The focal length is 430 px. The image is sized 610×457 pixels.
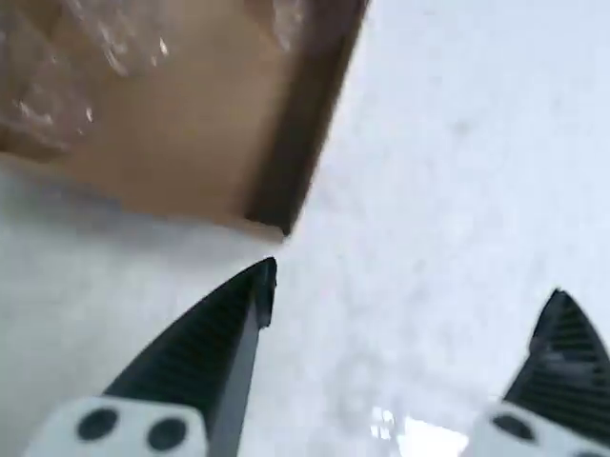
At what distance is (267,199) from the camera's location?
0.734ft

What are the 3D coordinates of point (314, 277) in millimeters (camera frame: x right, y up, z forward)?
(0, -25, 221)

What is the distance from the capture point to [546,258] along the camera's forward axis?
0.233 metres

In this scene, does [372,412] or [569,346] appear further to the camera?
[372,412]

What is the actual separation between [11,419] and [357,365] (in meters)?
0.168

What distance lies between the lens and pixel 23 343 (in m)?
0.206

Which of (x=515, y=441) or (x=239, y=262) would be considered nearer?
(x=515, y=441)

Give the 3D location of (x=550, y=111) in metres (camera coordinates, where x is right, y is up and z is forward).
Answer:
(0.134, 0.067, 0.245)

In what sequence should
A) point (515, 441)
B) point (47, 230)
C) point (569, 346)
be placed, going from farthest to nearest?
1. point (47, 230)
2. point (569, 346)
3. point (515, 441)

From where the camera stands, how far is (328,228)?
0.225 metres

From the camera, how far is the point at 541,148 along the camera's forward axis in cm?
24.2

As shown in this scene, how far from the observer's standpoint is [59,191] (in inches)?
8.48

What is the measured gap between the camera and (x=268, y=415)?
21.2 cm

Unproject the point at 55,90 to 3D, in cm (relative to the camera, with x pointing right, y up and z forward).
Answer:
(-13.1, 7.0, 21.9)

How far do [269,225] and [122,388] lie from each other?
5.64 inches

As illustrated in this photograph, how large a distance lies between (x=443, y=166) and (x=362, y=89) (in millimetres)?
61

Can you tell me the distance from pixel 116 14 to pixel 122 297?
0.482 feet

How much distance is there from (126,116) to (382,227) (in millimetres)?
145

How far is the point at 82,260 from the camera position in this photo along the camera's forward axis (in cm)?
21.3

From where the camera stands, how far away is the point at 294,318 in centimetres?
21.8

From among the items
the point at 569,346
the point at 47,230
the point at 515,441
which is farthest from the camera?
the point at 47,230

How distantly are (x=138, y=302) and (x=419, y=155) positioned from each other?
165mm

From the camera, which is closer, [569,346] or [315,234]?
[569,346]
